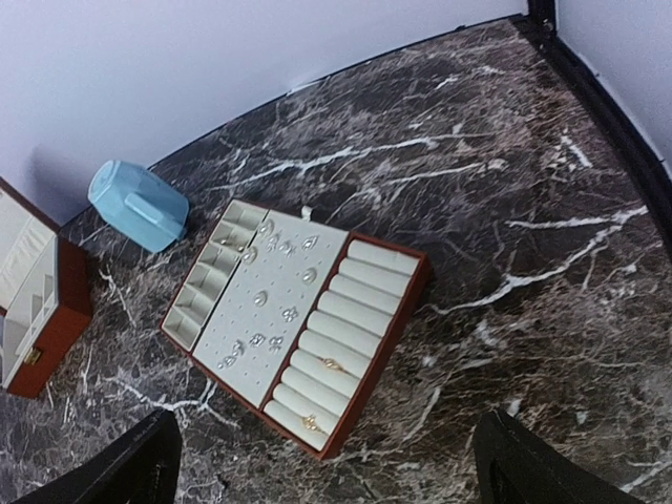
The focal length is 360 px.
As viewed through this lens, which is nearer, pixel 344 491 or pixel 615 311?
pixel 615 311

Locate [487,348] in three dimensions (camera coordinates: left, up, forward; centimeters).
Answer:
(-10.6, -6.2, 21.5)

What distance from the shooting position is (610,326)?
0.180 meters

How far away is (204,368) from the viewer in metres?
0.277

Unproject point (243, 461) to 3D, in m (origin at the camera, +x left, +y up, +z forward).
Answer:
(0.067, -0.168, 0.251)

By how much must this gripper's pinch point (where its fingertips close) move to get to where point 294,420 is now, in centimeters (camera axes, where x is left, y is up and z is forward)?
(2.2, -6.3, 13.5)

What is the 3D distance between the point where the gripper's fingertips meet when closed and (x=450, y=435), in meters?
0.147

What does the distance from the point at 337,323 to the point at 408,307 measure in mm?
51

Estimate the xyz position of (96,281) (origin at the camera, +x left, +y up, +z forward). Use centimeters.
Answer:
(34.7, -4.4, 46.7)

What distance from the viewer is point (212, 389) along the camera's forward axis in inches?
11.59

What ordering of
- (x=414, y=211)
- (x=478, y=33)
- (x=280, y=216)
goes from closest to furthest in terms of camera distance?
(x=414, y=211), (x=280, y=216), (x=478, y=33)

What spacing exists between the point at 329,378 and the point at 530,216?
18.7cm

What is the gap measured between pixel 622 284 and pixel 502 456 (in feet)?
0.629

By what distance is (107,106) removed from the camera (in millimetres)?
454

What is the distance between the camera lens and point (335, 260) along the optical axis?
269mm

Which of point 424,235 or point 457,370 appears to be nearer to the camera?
point 457,370

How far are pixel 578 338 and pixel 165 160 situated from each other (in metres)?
0.571

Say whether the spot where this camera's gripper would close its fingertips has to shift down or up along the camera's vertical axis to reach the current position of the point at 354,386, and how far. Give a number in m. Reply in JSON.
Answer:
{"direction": "down", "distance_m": 0.035}

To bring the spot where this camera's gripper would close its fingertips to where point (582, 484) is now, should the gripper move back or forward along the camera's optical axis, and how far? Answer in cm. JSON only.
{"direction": "back", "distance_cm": 4.4}

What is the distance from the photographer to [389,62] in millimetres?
387

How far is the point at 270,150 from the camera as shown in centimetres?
40.3

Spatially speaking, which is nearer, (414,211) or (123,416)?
(414,211)

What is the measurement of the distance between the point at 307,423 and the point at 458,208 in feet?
0.639

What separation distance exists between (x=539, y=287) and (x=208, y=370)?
10.20 inches

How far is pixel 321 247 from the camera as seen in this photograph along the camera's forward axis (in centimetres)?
27.9

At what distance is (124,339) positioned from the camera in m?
0.380

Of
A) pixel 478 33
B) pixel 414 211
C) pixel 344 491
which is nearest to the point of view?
pixel 344 491
